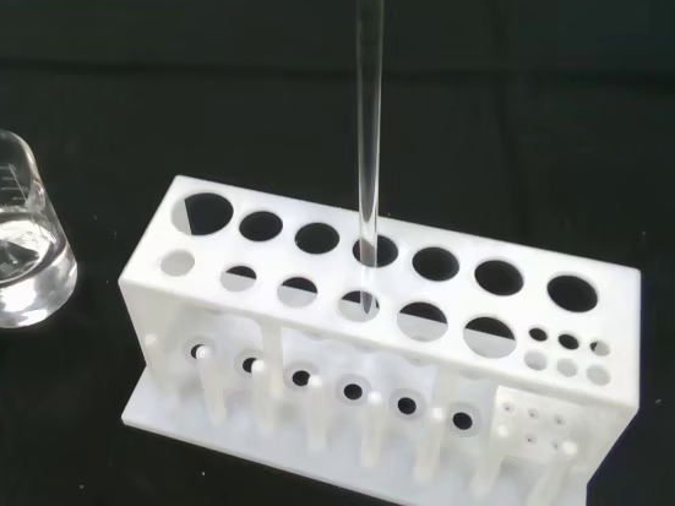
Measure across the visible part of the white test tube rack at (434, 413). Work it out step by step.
True size ≈ 22.5 cm
Edge pixels: (128, 306), (636, 410)
Size in the image = √((636 − 128)² + (410 − 306)²) = 519 px
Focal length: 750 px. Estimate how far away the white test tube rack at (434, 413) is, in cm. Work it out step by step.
Depth = focal length × true size / size in the image = 750 × 22.5 / 519 = 32.5 cm
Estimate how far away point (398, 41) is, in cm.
59.4
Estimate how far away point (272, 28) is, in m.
0.611
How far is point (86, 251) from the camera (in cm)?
46.8
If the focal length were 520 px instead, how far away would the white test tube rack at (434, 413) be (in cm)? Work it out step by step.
Depth = focal length × true size / size in the image = 520 × 22.5 / 519 = 22.5 cm
